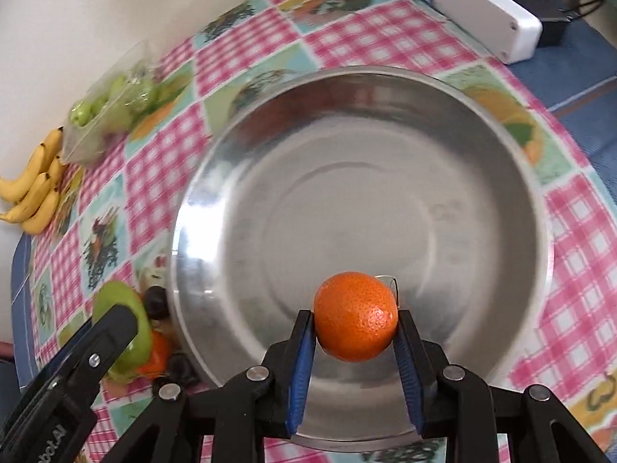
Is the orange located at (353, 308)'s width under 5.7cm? Yes
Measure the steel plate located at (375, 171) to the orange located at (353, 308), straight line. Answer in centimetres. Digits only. 11.4
